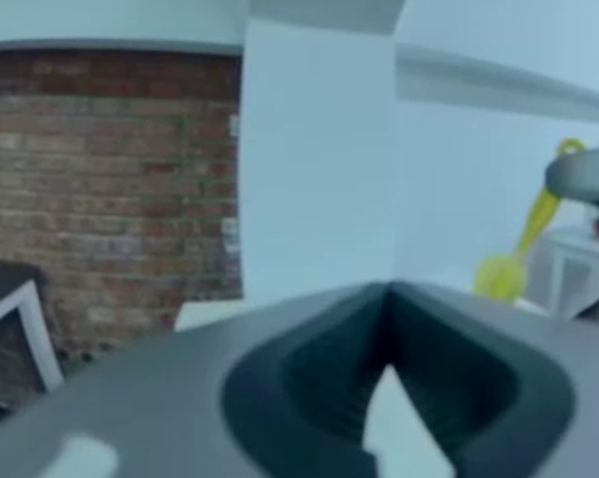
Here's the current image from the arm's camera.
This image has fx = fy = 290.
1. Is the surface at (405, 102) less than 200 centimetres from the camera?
yes
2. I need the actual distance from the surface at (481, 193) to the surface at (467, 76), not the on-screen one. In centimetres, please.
46.9 centimetres
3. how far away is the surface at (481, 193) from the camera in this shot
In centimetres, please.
98.1 centimetres
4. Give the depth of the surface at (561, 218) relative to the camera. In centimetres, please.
111.3 centimetres
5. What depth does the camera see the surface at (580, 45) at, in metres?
0.724 metres
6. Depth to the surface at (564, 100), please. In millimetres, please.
935 millimetres
